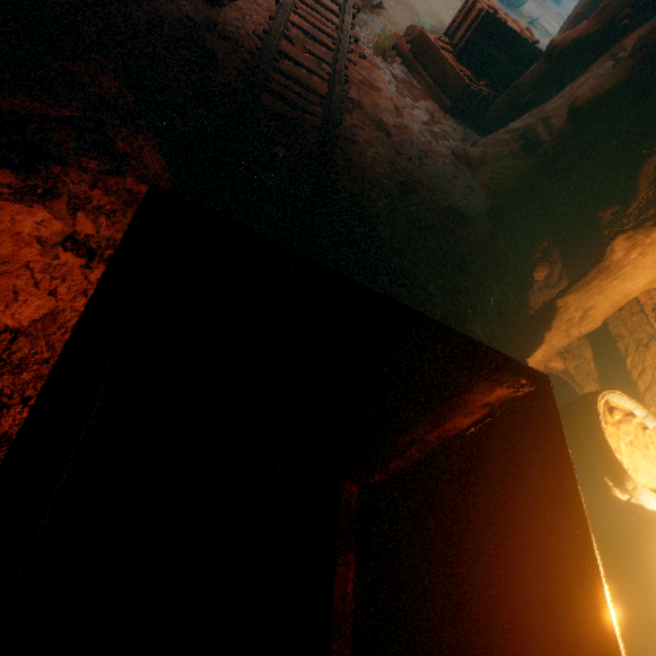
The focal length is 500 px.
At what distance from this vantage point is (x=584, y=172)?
499 cm

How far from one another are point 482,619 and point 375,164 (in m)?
4.31

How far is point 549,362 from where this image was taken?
167 inches

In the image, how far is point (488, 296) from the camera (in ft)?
13.6

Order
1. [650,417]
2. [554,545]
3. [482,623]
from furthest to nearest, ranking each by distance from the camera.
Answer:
1. [650,417]
2. [482,623]
3. [554,545]

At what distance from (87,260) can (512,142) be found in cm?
496

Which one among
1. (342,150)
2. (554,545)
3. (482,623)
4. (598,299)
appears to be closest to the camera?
(554,545)

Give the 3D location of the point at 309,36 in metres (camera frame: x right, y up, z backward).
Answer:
(-0.18, 2.90, -5.23)

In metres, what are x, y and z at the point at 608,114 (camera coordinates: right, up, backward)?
(2.48, 1.87, -4.50)

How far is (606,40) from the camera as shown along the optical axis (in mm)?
5367

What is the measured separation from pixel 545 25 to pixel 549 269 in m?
23.3

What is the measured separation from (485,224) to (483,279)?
0.96m

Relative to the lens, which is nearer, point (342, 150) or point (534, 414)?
point (534, 414)

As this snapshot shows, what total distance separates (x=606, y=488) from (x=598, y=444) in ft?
0.60

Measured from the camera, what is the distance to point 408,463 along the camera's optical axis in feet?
5.05

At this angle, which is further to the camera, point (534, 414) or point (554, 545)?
point (534, 414)

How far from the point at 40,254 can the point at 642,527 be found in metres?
2.88

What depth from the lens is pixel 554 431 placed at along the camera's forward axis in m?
1.14

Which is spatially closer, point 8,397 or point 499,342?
point 8,397

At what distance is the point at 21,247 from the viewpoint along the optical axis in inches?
91.2

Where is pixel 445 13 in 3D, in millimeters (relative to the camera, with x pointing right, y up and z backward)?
(2951, 7728, -12857)

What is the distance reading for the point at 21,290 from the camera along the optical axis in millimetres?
2219

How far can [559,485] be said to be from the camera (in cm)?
105
